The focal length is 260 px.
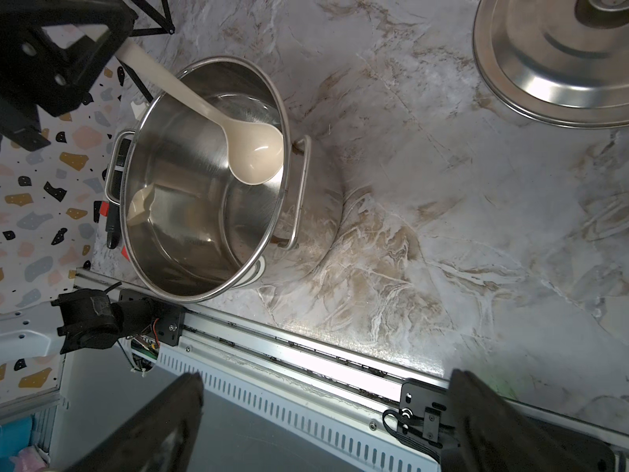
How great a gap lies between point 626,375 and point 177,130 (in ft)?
1.93

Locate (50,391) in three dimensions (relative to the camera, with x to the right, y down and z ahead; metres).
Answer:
(-0.656, 0.363, 0.696)

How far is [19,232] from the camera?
625 millimetres

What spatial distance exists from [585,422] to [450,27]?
1.510 ft

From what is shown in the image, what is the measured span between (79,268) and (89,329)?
14.71 inches

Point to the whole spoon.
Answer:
(257, 160)

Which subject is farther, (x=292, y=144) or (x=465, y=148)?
(x=465, y=148)

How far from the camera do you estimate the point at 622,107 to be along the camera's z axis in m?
0.26

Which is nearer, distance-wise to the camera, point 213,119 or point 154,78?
point 154,78

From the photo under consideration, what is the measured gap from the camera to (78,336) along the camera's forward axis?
0.43m

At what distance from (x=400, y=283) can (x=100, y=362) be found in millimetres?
700

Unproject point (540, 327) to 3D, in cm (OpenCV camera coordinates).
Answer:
(24.8, 9.4, 27.5)

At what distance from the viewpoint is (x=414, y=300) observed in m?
0.34

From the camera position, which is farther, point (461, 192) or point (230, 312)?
point (230, 312)

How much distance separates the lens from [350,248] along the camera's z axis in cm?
38.6

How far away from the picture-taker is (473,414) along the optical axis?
8.1 cm

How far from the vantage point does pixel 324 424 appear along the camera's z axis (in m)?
0.37

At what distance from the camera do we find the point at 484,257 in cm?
30.6
